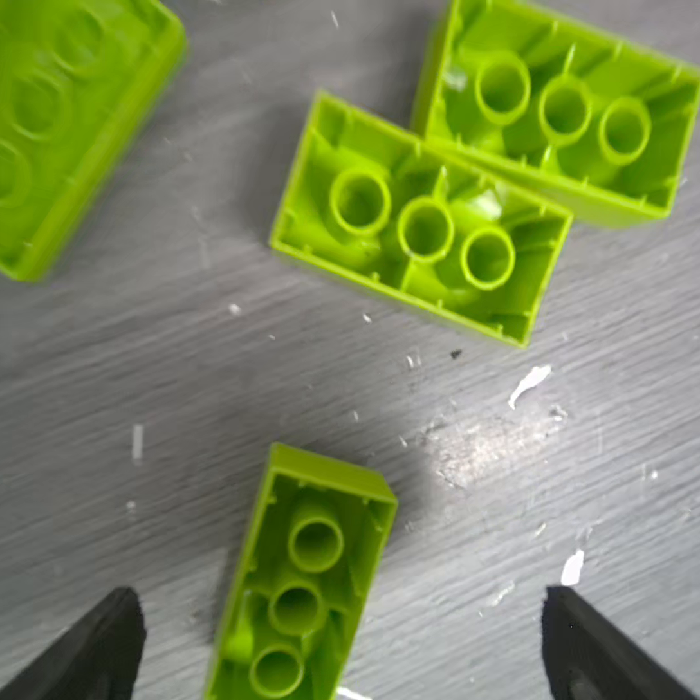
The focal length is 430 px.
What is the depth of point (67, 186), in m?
0.098
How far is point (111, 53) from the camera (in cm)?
9.5
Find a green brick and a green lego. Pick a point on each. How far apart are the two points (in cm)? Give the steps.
Green brick: pixel (482, 253), depth ≈ 10.7 cm
Green lego: pixel (323, 516), depth ≈ 10.4 cm
Gap in the image plane ≈ 7.2 cm
Depth gap = 10.7 − 10.4 = 0.3 cm
Distance = √(gap in the image plane² + depth gap²) = √(7.2² + 0.3²) = 7.2 cm
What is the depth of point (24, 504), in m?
0.113
